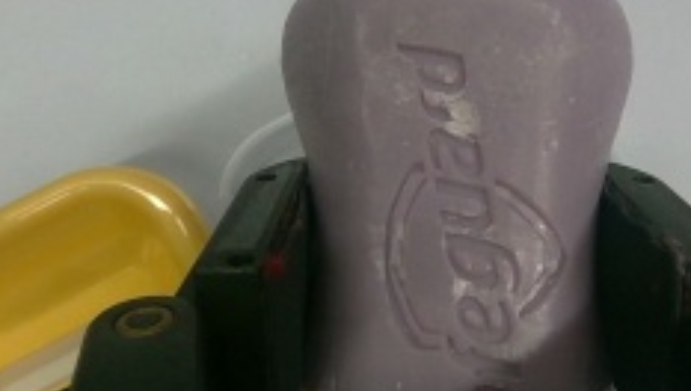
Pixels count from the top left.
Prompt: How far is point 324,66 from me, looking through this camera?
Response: Looks like 75 mm.

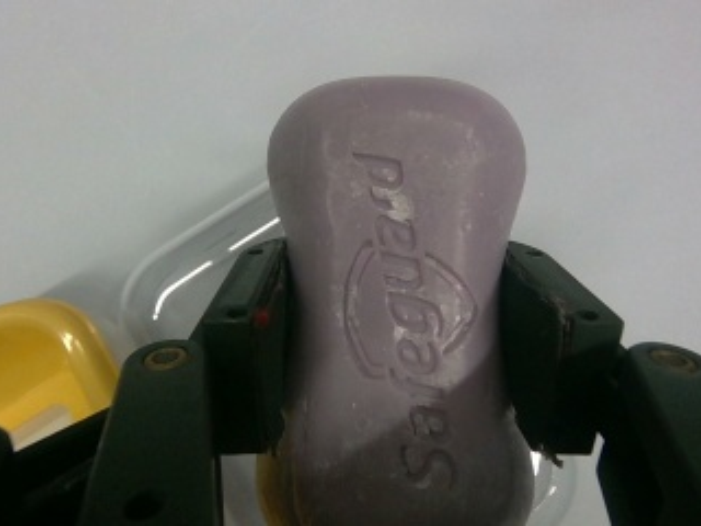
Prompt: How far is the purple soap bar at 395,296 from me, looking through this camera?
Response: Looks like 71 mm.

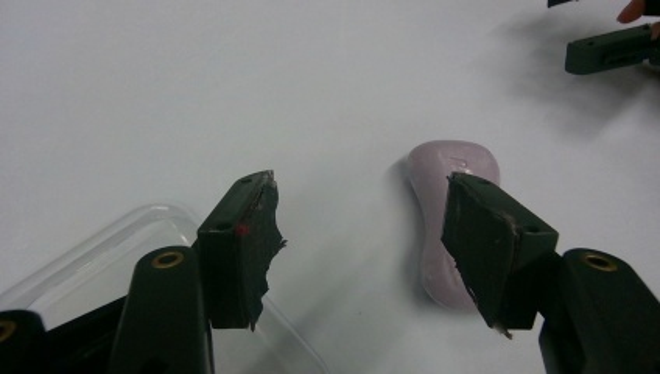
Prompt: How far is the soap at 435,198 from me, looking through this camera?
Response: Looks like 169 mm.

